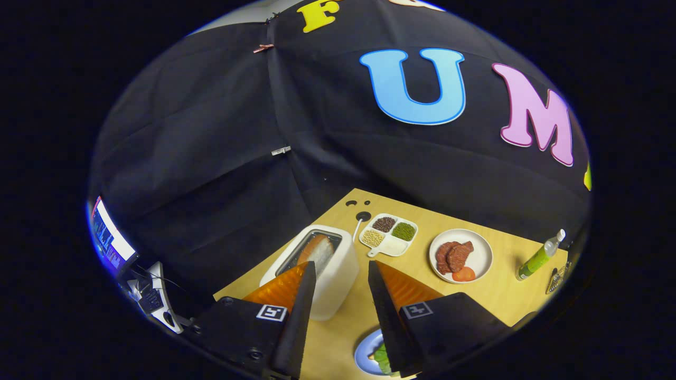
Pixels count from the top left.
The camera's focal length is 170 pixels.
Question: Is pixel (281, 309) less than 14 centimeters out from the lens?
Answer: yes

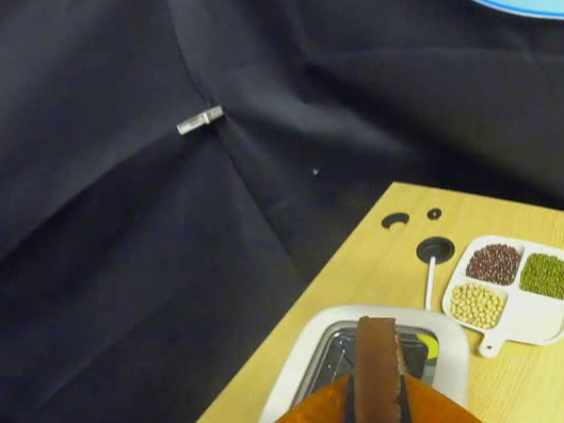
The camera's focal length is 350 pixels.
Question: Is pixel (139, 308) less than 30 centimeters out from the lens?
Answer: no

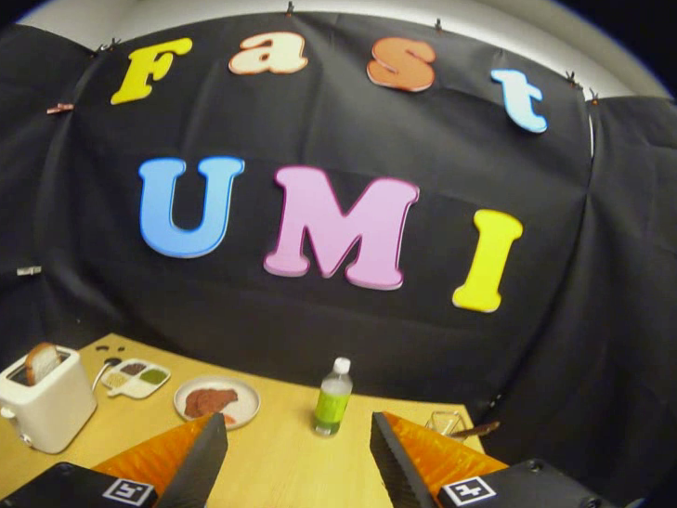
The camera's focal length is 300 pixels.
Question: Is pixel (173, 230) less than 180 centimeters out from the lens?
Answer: yes

